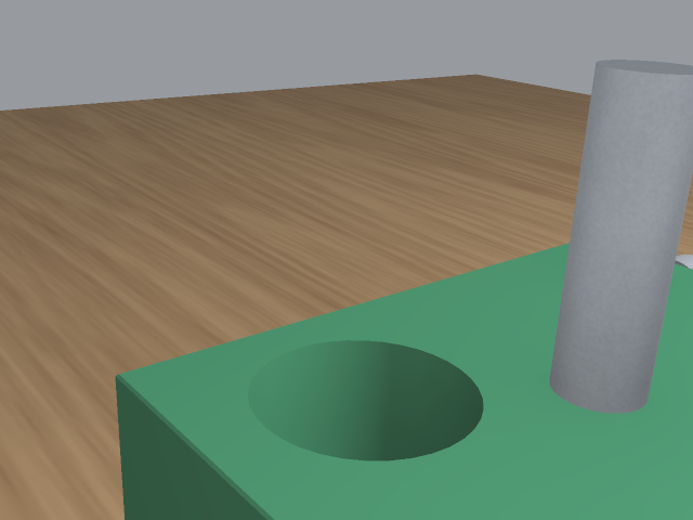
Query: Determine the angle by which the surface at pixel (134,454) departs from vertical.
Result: 0°
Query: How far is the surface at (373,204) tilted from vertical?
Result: 90°
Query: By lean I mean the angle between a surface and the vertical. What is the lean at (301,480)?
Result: 90°
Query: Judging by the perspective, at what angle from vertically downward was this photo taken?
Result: 69°
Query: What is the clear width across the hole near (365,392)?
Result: 42 mm
